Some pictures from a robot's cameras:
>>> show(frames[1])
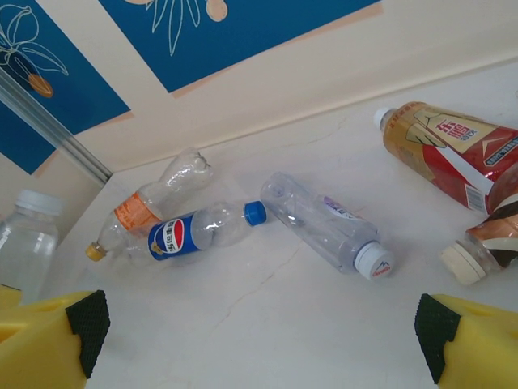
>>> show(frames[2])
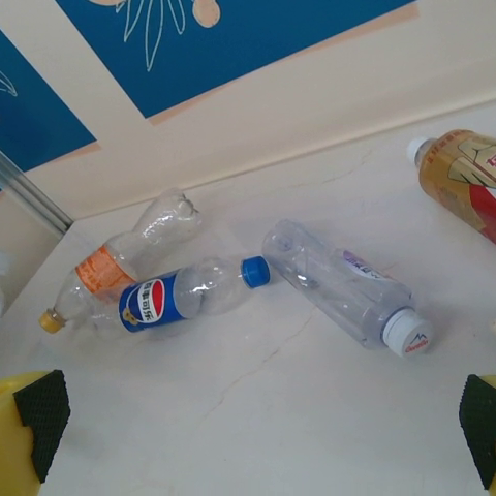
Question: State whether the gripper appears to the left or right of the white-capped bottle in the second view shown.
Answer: left

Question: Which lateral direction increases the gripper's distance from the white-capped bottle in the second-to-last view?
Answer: left

